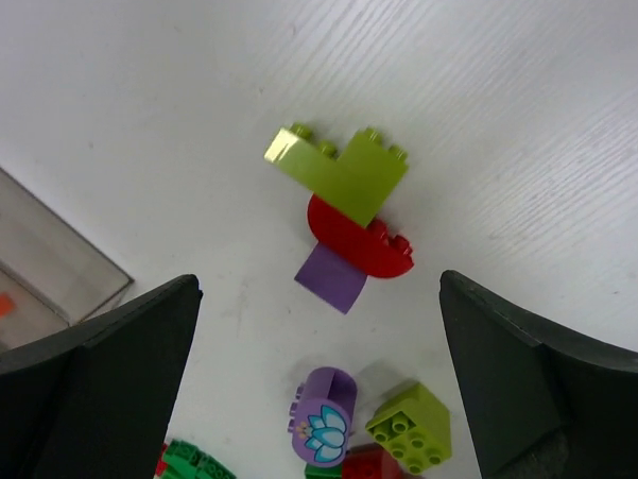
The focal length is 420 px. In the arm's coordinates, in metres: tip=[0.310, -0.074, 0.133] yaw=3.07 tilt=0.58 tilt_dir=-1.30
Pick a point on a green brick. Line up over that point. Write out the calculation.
Green brick: at (410, 425)
Going straight down, the gripper lands at: (353, 220)
Gap right in the image ≈ 0.035 m
Gap up in the image ≈ -0.135 m
Image right, in the arm's axes = (cos(yaw), sin(yaw)) = (cos(3.07), sin(3.07)) = (-0.997, 0.072)
Image up, in the arm's axes = (-sin(yaw), cos(yaw)) = (-0.072, -0.997)
Move = gap right × image right + gap up × image up = 0.035 × (-0.997, 0.072) + (-0.135) × (-0.072, -0.997) = (-0.025, 0.137) m
Goal = tip + move = (0.310, -0.074) + (-0.025, 0.137) = (0.285, 0.063) m
Distance to move = √((-0.025)² + 0.137²) = 0.139 m
Lined up to begin with (within 0.02 m)? 0.139 ≥ 0.02, so no
